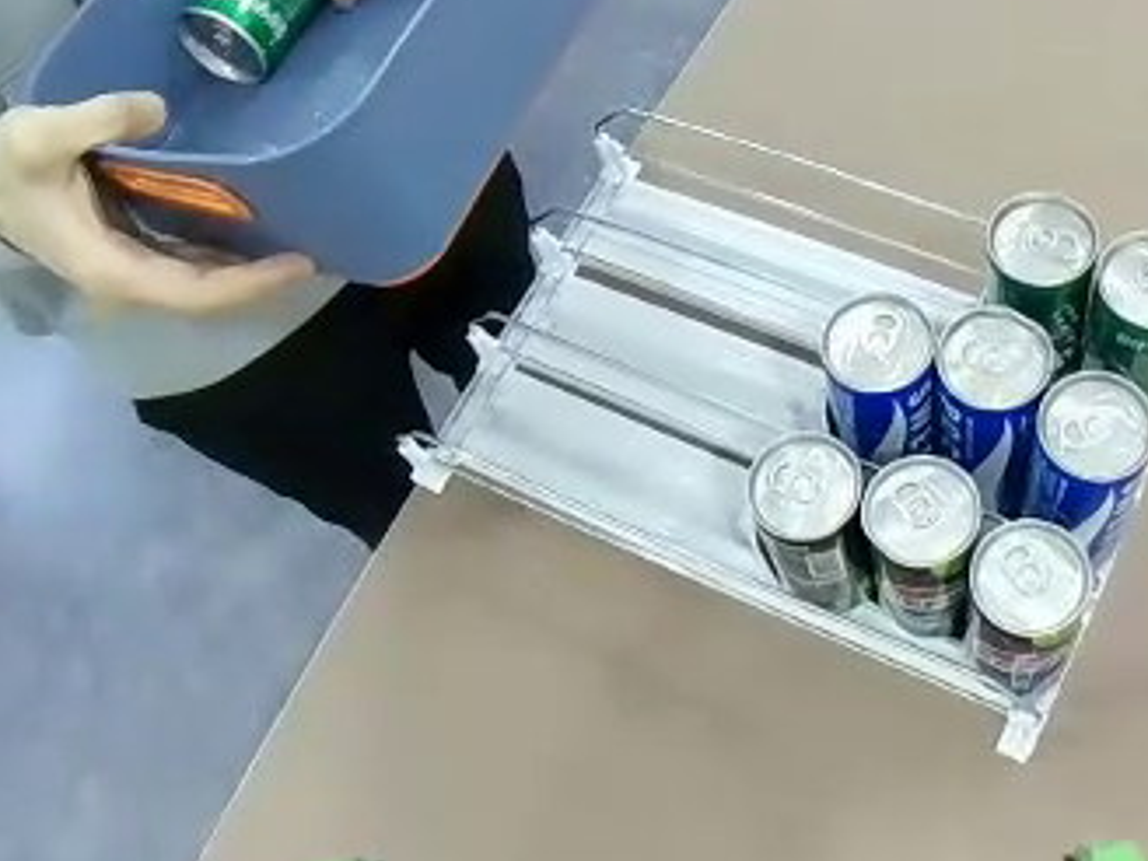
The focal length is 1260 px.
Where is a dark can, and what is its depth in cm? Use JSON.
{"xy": [922, 502], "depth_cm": 53.7}
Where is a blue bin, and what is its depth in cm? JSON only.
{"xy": [355, 159], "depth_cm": 44.1}
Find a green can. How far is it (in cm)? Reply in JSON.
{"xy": [260, 1], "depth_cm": 51.9}
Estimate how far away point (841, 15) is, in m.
0.805
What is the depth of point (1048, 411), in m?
0.525
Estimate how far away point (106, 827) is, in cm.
159.4
